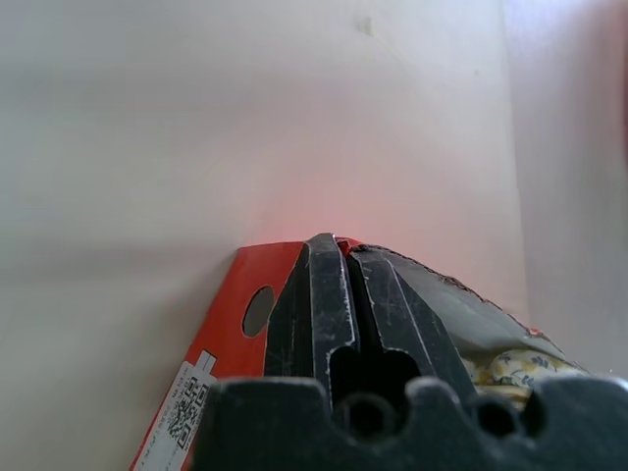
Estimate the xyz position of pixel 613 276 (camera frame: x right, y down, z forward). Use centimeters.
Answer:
(20.3, 2.8, 25.6)

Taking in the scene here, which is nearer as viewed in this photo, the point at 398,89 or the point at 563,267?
the point at 398,89

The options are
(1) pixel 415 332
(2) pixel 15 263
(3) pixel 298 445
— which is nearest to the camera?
(3) pixel 298 445

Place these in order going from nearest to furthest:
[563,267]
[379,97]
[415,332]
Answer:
1. [415,332]
2. [379,97]
3. [563,267]

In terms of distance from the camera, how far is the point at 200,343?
12.7cm

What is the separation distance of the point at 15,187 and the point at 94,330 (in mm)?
48

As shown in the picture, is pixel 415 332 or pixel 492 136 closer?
pixel 415 332

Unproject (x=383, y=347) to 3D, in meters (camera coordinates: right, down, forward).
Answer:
(0.012, 0.018, 0.061)

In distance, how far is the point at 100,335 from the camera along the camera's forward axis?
0.120 m

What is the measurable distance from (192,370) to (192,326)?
0.015 m

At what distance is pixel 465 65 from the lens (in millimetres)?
194

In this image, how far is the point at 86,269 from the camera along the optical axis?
0.387 ft

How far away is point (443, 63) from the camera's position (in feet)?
0.615

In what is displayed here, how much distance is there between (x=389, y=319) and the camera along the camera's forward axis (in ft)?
0.215

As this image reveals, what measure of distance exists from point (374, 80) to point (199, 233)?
0.100 metres

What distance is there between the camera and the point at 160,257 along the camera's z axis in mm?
127

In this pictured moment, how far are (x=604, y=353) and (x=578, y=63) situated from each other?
186 mm

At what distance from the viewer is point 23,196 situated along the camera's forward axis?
11.1 centimetres

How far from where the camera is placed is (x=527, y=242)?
0.214 meters

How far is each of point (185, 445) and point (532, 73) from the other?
0.247 meters

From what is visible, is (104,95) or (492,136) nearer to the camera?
(104,95)

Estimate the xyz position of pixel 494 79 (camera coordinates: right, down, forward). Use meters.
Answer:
(0.097, -0.081, 0.204)

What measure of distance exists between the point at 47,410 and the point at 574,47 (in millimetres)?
319
